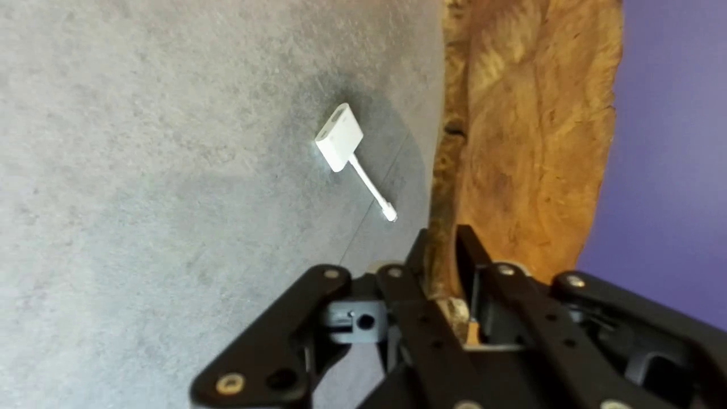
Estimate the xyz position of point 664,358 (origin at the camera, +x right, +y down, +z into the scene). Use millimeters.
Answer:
(71, 36, 99)

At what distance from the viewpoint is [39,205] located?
0.463ft

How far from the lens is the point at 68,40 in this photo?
5.66 inches

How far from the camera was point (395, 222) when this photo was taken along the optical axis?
0.342 metres

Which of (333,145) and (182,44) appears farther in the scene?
(333,145)

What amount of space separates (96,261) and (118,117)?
2.17 inches

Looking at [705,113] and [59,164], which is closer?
[59,164]

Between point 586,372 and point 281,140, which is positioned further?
point 281,140

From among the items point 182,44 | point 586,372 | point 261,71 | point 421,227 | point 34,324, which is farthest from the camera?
point 421,227

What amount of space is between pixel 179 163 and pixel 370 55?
0.166m

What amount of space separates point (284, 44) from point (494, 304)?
18.0 centimetres

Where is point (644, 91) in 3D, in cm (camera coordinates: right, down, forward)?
(36.4, -15.0, 54.3)

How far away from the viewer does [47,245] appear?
144 mm

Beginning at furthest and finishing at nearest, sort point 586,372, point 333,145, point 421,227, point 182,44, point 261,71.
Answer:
point 421,227 > point 333,145 > point 261,71 > point 182,44 > point 586,372

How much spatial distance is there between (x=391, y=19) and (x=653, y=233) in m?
0.424

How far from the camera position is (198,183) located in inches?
7.53

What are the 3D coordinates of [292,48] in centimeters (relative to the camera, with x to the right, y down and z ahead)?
(-4.0, -8.9, 23.3)

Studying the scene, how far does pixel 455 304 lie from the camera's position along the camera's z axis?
0.356 feet

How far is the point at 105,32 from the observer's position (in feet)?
0.503

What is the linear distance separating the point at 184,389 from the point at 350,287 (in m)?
0.128

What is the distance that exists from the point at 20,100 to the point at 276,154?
0.114m

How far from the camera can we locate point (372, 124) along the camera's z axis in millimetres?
304

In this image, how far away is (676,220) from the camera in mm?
500
